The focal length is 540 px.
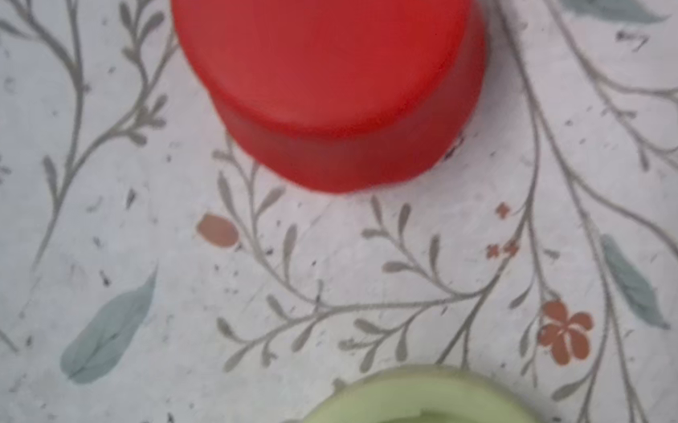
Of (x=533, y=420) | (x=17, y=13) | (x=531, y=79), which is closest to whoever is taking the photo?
(x=533, y=420)

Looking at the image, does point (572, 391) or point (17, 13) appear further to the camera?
point (17, 13)

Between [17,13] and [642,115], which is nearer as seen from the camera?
[642,115]

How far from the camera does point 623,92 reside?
13.8cm

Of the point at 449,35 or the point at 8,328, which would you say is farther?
the point at 8,328

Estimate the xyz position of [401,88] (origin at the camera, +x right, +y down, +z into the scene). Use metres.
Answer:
(0.014, -0.025, 0.119)

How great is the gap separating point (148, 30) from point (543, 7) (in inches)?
4.19

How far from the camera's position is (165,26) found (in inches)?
6.61

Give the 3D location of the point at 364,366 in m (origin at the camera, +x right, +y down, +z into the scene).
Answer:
(0.007, 0.037, 0.139)

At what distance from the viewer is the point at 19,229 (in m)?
0.16

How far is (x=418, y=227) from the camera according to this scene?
14.3 cm

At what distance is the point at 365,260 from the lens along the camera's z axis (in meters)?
0.14

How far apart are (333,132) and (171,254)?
5.8cm

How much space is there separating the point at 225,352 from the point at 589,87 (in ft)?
0.38

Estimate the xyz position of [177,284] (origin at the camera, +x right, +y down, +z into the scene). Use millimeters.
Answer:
(-38, 18, 153)

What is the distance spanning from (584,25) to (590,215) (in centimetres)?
5.1

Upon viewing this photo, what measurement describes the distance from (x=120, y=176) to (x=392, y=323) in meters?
0.08

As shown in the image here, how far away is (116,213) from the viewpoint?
160 millimetres

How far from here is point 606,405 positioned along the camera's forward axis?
123 mm

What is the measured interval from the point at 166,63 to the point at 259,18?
0.05m

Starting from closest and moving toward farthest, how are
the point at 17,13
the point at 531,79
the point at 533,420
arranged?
1. the point at 533,420
2. the point at 531,79
3. the point at 17,13

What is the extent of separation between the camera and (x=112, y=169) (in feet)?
0.53

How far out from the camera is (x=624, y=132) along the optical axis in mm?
136
